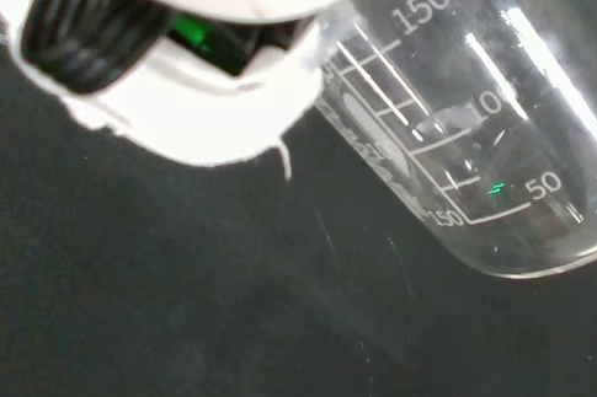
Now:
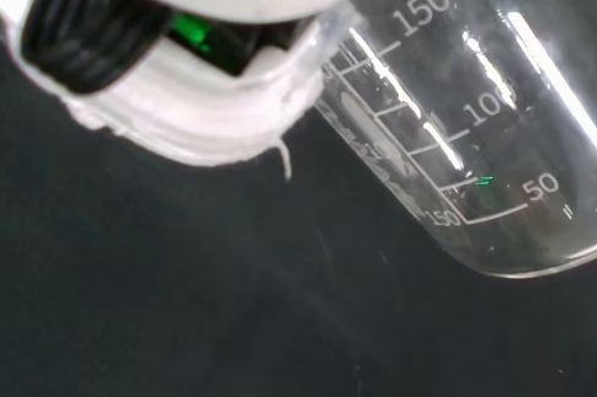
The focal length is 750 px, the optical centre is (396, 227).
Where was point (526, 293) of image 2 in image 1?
[548, 279]
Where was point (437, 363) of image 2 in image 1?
[454, 355]
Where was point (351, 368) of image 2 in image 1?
[361, 363]
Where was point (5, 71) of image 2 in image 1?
out of view
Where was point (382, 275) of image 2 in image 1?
[392, 265]
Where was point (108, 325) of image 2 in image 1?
[95, 324]
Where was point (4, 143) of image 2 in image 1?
out of view
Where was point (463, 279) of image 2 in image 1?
[480, 266]
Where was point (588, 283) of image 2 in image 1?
out of view
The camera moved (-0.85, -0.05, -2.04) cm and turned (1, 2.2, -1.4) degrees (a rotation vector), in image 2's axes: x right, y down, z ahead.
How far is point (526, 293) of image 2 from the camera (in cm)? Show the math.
In image 1: (548, 279)
Lens distortion: small
With the camera's turn undone = (548, 279) rotated by (-1, -2.2, 1.4) degrees = (517, 295)
Parallax in x = 517 - 526 = -9 px, too small to triangulate
Depth ≈ 41.8 cm
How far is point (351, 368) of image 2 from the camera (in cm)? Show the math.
In image 1: (361, 363)
Lens distortion: small
With the camera's turn undone = (361, 363) rotated by (-1, -2.2, 1.4) degrees = (328, 376)
Parallax in x = 328 - 351 = -23 px
Pixels from centre = 328 - 396 = -68 px
Depth = (focal length · move right - pixels from centre · move ahead) / parallax = (750 · (-0.85) - (-68) · (-2.04)) / (-23) = (-637.5 - 138.72) / (-23) = -776.22 / (-23) = 33.7 cm
